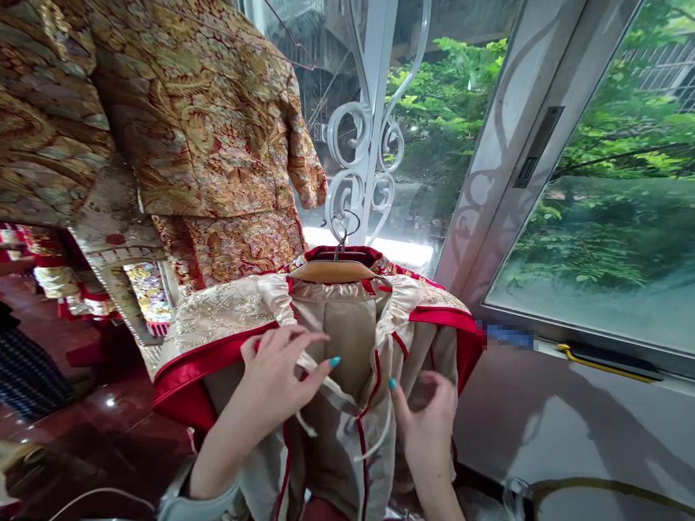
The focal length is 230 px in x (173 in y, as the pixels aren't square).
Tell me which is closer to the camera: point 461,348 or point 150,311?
point 461,348

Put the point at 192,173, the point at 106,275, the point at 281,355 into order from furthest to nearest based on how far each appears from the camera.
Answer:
the point at 106,275 → the point at 192,173 → the point at 281,355

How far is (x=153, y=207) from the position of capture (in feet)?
1.31

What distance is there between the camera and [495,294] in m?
0.67

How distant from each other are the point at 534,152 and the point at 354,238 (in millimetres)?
433

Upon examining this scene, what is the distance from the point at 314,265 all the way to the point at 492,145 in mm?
514

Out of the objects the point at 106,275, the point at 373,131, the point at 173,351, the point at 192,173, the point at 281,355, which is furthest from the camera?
the point at 106,275

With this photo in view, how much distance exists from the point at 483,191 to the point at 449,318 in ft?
1.33

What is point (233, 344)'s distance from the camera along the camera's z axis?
0.993 ft

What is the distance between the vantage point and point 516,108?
0.43m

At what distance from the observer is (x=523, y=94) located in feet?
1.38

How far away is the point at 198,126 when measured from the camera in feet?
1.28

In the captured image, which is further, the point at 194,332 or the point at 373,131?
the point at 373,131

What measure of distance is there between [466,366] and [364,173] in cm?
50.5

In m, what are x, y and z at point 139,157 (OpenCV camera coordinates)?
(-0.335, -0.220, 0.367)

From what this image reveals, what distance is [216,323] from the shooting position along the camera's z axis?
1.010ft

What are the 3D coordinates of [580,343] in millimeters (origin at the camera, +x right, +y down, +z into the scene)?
(654, 307, 658)

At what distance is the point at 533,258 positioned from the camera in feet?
6.39

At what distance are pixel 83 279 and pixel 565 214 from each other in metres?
2.94

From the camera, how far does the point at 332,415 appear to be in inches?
18.35

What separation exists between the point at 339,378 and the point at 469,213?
0.57 meters

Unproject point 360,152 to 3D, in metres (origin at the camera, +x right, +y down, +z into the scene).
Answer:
(0.018, -0.203, 0.325)

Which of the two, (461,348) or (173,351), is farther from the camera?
(461,348)
